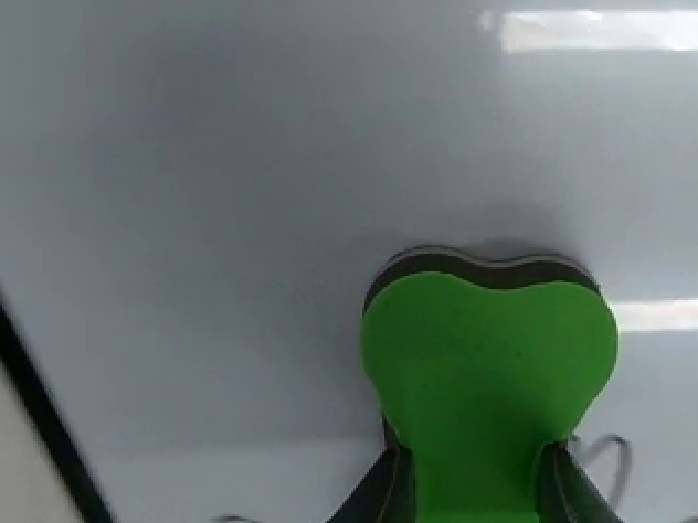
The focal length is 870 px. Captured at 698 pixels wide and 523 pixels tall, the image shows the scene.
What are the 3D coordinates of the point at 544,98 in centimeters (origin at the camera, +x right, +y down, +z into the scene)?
(3.2, -2.6, 14.1)

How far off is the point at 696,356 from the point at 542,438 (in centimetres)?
3.6

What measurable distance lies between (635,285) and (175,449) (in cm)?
8.9

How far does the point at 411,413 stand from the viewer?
0.14m

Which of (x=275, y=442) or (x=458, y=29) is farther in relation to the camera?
(x=275, y=442)

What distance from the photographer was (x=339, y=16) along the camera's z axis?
139 mm

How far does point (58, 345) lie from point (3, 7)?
5.4 centimetres

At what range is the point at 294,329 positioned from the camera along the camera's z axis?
0.511ft

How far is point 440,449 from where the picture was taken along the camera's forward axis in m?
0.14

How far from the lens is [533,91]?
0.14m

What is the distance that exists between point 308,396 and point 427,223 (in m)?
0.04

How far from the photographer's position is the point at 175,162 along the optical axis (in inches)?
5.80

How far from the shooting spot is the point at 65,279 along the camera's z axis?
6.08 inches

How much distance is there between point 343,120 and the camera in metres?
0.14

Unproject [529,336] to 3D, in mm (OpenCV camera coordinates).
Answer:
(29, 12, 136)

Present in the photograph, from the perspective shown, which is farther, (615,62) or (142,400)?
(142,400)

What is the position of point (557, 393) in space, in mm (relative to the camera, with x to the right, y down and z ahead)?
(34, 22, 138)

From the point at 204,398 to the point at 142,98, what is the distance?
53 mm

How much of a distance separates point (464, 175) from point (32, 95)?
68mm

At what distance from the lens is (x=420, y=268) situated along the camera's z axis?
13.8 cm
